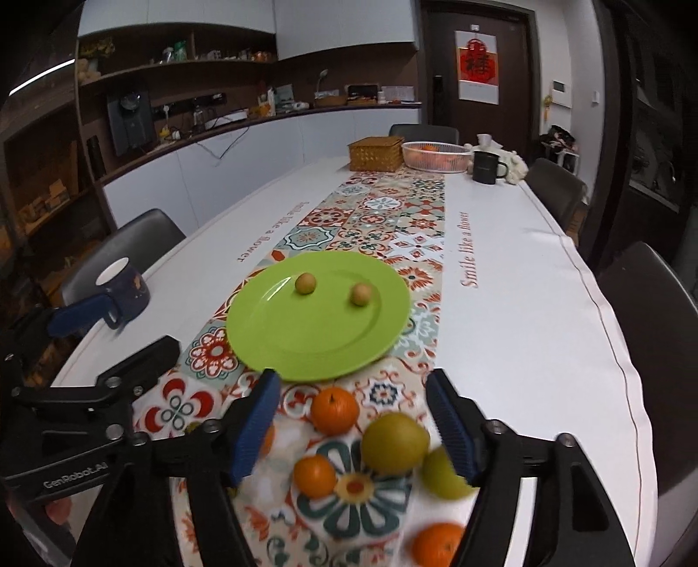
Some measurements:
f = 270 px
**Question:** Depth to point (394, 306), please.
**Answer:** 30.1 cm.

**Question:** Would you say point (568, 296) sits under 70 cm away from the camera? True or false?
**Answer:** True.

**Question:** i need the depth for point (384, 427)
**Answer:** 17.0 cm.

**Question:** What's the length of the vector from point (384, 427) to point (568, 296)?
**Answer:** 34.9 cm.

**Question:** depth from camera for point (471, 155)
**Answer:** 76.4 cm.

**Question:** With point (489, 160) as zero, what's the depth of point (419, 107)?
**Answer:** 86.3 cm.

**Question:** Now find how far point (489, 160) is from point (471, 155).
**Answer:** 12.4 cm.

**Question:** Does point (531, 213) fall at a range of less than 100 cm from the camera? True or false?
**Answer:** True.

